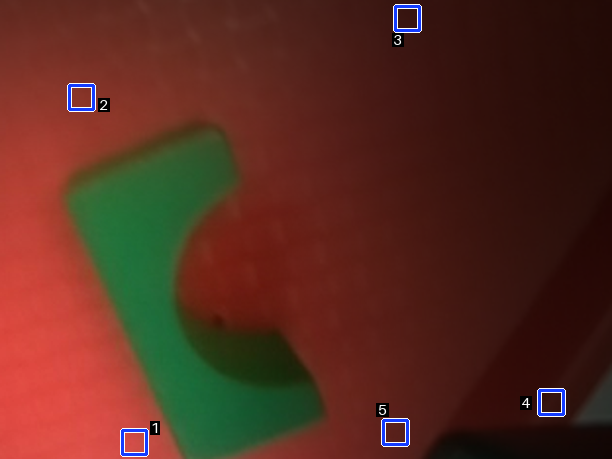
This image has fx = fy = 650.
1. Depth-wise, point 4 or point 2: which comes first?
point 2
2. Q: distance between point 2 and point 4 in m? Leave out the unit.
0.130
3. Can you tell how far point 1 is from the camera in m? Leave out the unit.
0.150
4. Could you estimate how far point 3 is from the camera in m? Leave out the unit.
0.149
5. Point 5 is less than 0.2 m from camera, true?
Yes.
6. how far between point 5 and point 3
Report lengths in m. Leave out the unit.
0.100
